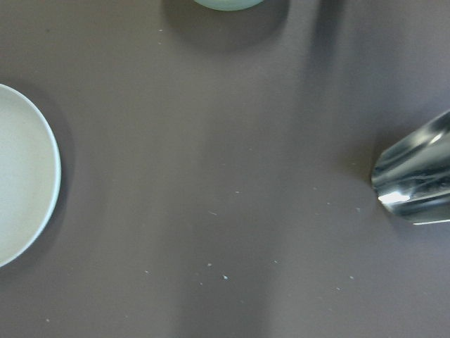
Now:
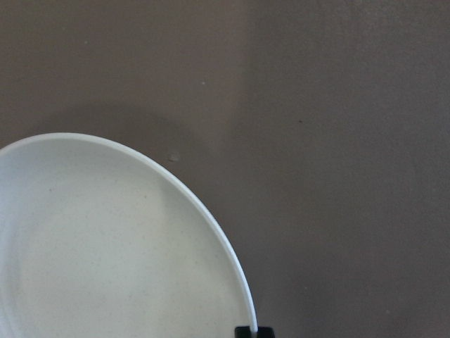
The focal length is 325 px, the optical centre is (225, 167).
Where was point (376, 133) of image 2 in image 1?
[110, 95]
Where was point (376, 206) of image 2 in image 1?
[110, 128]
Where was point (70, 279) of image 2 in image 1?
out of view
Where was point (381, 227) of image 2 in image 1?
[111, 139]
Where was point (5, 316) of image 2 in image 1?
out of view
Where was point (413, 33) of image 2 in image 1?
[125, 52]
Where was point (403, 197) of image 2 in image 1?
[121, 124]
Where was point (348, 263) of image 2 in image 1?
[97, 157]
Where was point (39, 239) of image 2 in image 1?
out of view
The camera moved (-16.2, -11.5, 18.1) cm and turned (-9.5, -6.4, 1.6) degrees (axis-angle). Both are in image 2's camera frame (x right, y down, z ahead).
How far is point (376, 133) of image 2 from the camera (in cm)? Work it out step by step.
Same point in image 1: (110, 95)
Lens distortion: small
Corrected for the turn = (110, 95) rotated by (9.5, 6.4, -1.6) degrees = (142, 42)
Parallax in x = 142 - 376 = -234 px
Pixels from centre = 142 - 225 = -83 px
Depth = (focal length · move right - pixels from centre · move ahead) / parallax = (325 · (-16.2) - (-83) · 18.1) / (-234) = (-5265 - (-1502.3)) / (-234) = -3762.7 / (-234) = 16.1 cm
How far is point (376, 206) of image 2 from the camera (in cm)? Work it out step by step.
Same point in image 1: (110, 128)
Lens distortion: small
Corrected for the turn = (110, 128) rotated by (9.5, 6.4, -1.6) degrees = (145, 77)
Parallax in x = 145 - 376 = -231 px
Pixels from centre = 145 - 225 = -80 px
Depth = (focal length · move right - pixels from centre · move ahead) / parallax = (325 · (-16.2) - (-80) · 18.1) / (-231) = (-5265 - (-1448)) / (-231) = -3817 / (-231) = 16.5 cm
